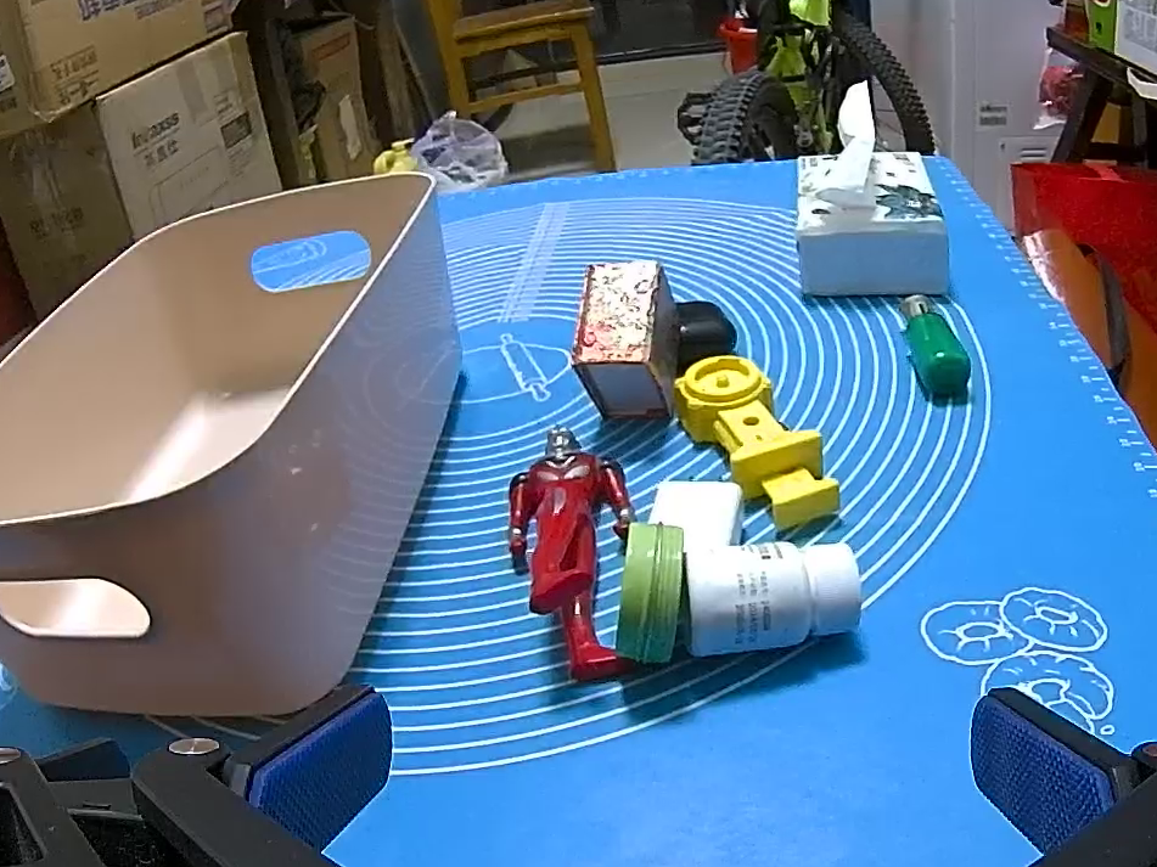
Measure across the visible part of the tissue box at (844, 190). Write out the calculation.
True size ≈ 8.6 cm
Opposite edges: (795, 192), (933, 188)
Size in pixels = √((933 - 795)² + (192 - 188)²) = 138 px
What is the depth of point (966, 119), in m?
1.516
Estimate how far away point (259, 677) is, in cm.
29.5
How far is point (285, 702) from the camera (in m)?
0.307
